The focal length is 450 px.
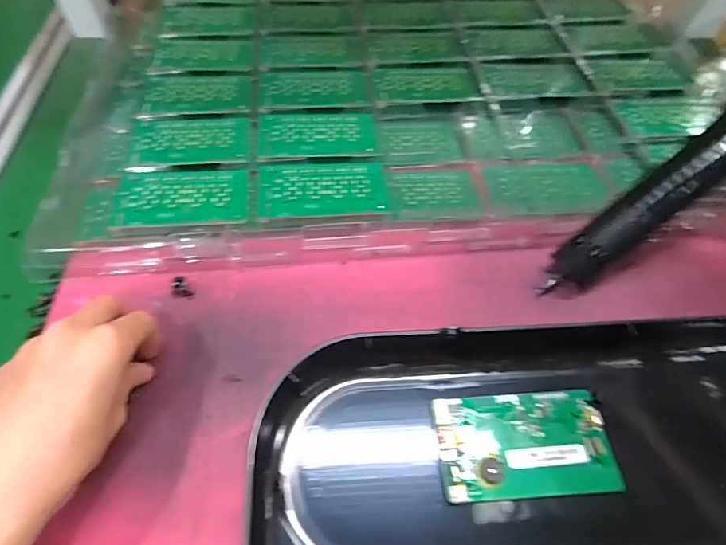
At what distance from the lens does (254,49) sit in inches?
18.76

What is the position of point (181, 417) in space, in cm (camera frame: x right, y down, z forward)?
(-12.2, 9.7, 29.9)

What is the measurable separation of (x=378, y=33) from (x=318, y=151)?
0.20 meters

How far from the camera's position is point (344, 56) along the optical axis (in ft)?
1.58

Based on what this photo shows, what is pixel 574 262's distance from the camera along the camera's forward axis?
0.35 m

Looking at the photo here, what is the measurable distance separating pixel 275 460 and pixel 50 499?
0.12m

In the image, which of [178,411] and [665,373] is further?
[665,373]

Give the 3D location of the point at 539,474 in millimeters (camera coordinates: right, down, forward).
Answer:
(107, 123, 288)

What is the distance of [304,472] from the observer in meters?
0.28

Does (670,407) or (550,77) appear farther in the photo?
(550,77)

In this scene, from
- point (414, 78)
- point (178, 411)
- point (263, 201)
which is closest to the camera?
point (178, 411)

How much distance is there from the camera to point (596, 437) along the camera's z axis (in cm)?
30.2

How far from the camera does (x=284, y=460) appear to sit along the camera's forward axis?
28.1cm

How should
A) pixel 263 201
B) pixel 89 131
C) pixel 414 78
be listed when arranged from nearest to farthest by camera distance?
pixel 263 201, pixel 89 131, pixel 414 78

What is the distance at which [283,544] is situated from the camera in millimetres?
260

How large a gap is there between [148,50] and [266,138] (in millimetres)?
200

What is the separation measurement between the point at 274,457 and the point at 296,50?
16.24 inches

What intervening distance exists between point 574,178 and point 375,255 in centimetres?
20.2

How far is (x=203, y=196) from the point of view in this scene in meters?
0.36

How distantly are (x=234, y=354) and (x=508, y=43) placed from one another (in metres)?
0.45

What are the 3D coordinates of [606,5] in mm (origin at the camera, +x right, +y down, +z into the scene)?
(308, -340, 572)

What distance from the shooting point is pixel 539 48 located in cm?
50.5

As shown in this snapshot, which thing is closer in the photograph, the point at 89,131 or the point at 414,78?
the point at 89,131
